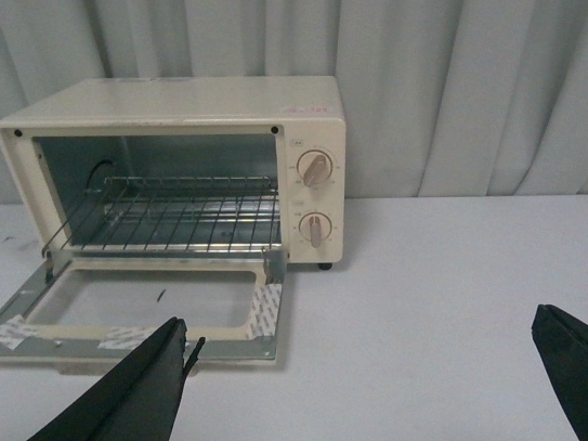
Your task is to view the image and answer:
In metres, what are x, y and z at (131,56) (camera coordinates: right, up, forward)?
(-0.220, 0.222, 0.590)

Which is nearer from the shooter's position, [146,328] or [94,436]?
[94,436]

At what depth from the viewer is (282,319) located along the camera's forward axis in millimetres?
469

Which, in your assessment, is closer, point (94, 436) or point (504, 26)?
point (94, 436)

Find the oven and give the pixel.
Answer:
(179,106)

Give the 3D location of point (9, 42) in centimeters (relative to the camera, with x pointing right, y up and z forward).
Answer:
(-36.0, 22.5, 55.5)

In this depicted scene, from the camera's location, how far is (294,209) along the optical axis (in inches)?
18.40

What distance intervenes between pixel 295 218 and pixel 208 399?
20.0 cm

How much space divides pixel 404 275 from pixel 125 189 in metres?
0.395

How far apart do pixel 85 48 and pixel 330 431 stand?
1.798 ft

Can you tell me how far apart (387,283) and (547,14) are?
412 millimetres

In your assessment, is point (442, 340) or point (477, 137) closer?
point (442, 340)

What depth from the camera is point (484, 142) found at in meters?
0.620

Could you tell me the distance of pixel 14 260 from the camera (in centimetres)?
55.1

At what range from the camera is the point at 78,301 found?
1.588 ft

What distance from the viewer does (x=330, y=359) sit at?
415 millimetres

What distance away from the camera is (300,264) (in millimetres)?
554

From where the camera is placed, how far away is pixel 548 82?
604 millimetres

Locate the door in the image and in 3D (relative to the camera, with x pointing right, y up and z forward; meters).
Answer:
(134, 306), at (-0.174, -0.094, 0.477)
